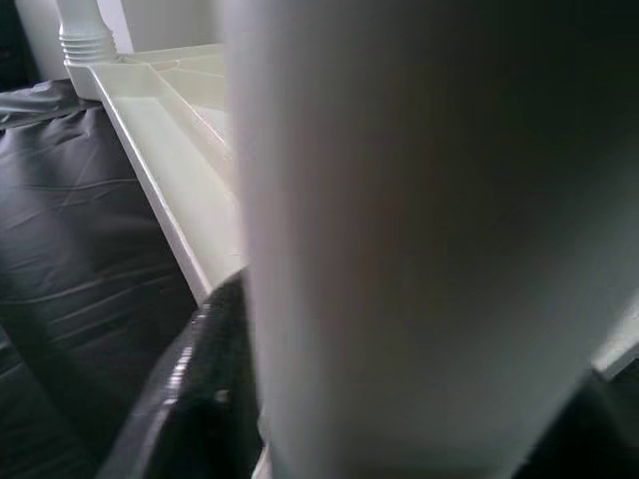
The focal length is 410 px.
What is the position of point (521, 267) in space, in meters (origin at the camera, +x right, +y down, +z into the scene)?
(0.024, 0.004, 0.047)

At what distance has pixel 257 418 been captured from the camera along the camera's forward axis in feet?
0.225

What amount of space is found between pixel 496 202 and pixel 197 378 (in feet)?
0.159

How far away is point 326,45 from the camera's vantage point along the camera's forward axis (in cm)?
4.1

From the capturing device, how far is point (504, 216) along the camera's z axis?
4.4 cm

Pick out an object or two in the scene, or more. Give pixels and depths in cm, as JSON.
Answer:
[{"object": "leg", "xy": [420, 239], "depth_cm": 4.6}]

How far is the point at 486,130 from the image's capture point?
4.0 centimetres

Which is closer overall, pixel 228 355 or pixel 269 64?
pixel 269 64

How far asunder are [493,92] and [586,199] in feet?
0.053

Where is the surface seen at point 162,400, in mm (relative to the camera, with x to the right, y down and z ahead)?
(-23, 25, 59)

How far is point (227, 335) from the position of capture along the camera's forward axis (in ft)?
0.219

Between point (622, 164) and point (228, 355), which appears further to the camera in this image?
point (228, 355)

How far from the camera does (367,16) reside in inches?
1.49

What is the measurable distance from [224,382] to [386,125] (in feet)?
0.146

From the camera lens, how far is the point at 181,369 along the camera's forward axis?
62mm

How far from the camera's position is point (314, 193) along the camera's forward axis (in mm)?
48

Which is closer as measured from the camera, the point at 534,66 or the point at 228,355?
the point at 534,66
